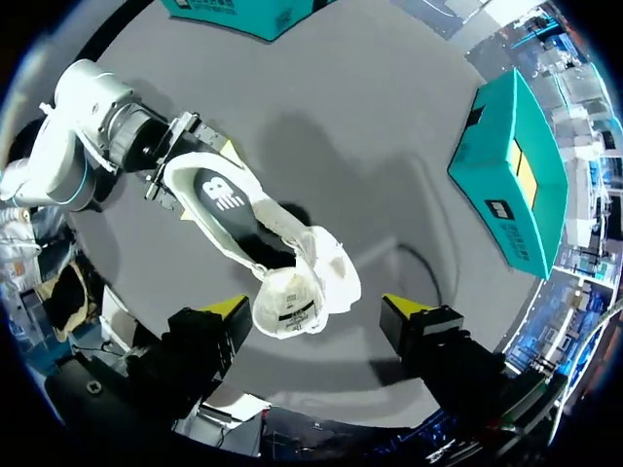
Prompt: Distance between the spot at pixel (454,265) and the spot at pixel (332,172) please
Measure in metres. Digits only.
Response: 0.297

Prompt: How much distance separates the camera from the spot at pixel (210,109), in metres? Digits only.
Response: 0.268

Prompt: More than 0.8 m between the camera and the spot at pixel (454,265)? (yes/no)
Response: no

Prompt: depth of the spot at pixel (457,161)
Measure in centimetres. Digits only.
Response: 29.8

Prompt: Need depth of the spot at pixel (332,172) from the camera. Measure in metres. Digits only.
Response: 0.299

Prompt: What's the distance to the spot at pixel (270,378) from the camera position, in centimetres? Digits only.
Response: 32.4

